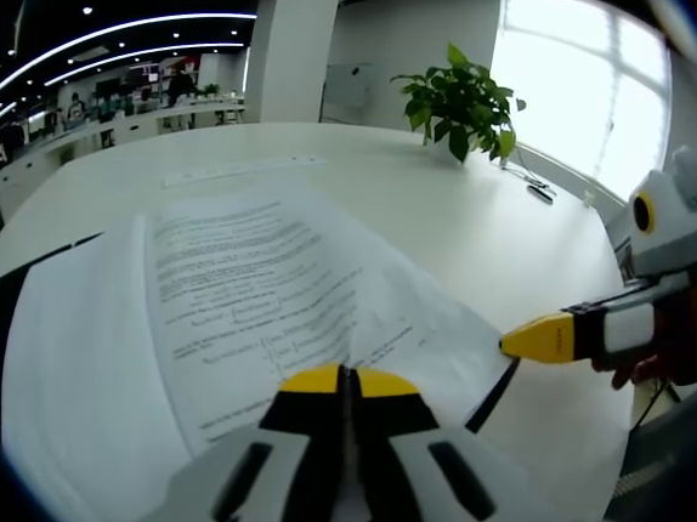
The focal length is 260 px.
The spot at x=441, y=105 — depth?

0.578 metres

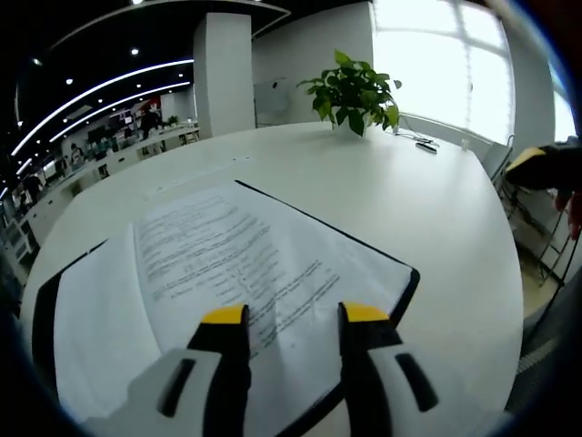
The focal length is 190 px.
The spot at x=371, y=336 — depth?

0.064 metres

